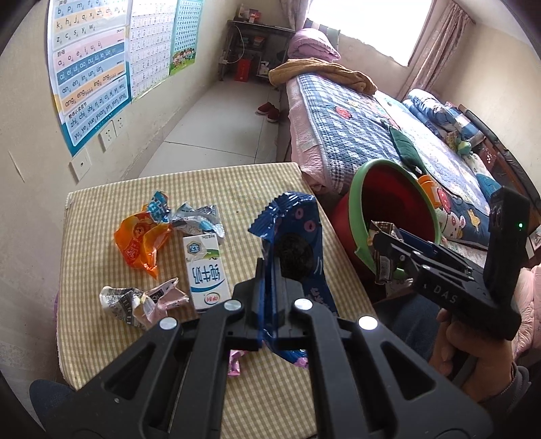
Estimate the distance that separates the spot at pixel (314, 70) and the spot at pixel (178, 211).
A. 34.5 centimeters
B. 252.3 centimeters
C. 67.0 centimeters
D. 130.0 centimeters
D
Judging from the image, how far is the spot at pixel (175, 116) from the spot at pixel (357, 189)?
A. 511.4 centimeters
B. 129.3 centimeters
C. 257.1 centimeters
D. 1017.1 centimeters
B
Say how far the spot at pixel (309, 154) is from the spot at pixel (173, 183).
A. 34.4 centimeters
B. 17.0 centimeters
A
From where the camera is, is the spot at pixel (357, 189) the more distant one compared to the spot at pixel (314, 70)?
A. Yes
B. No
B
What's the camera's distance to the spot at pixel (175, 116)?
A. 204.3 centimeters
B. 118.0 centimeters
B
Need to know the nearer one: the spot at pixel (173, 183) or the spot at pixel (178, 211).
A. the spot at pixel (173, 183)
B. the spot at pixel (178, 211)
B
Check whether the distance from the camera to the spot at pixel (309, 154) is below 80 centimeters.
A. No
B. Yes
B
